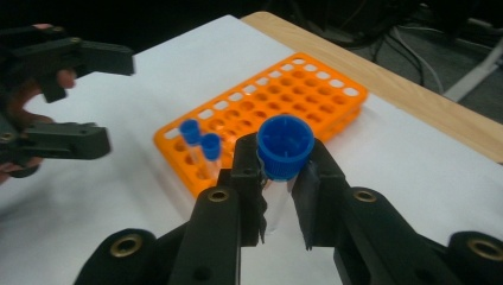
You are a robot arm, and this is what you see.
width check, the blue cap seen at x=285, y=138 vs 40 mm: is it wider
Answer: No.
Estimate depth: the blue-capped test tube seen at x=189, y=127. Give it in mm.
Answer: 201
